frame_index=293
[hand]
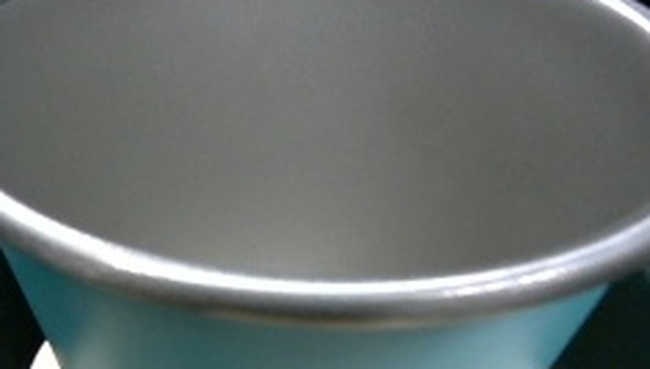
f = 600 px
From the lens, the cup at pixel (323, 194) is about 13.0 cm away.
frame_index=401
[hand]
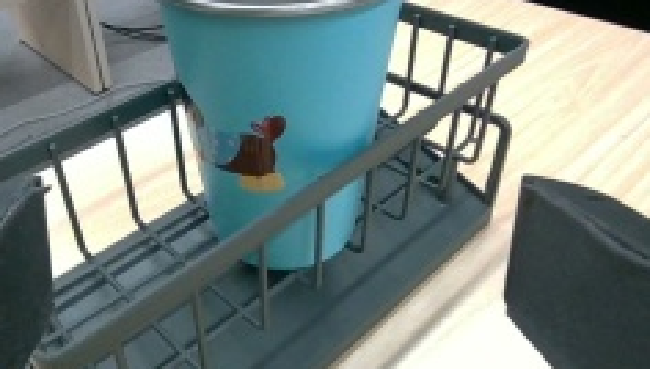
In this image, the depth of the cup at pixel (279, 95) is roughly 17.5 cm.
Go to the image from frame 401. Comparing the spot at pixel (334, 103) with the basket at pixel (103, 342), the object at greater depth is the spot at pixel (334, 103).
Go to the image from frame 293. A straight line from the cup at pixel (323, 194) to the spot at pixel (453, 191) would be 3.1 cm long.
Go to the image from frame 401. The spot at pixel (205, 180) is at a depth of 21.9 cm.
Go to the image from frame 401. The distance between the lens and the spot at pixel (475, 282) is 29.9 cm.
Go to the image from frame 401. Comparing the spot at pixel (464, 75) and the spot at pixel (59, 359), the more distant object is the spot at pixel (464, 75).
